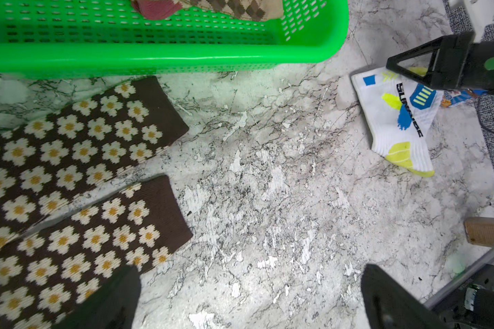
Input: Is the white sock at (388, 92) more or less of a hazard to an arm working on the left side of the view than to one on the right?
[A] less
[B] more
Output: [A]
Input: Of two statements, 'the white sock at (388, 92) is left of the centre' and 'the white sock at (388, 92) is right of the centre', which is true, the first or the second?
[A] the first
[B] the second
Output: [B]
